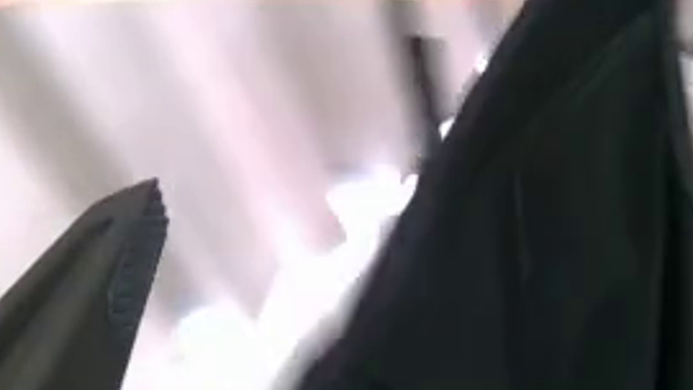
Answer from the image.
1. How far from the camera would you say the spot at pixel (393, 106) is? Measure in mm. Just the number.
1463
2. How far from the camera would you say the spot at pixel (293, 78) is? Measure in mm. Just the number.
1292
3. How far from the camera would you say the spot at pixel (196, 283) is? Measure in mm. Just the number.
1309
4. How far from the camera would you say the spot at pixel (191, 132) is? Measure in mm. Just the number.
1202
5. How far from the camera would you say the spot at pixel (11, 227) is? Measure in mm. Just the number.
1069
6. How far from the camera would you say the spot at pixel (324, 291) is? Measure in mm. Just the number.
1503
